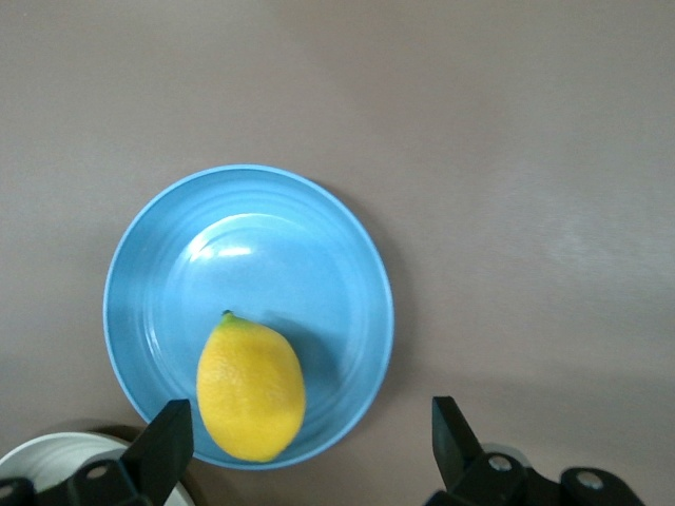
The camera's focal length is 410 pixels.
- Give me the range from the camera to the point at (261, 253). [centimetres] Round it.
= 28
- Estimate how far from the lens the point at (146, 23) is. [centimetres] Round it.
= 30
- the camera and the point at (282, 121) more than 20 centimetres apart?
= Yes
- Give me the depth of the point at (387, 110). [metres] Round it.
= 0.27
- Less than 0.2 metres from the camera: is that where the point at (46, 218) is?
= No
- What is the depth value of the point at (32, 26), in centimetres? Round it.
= 32
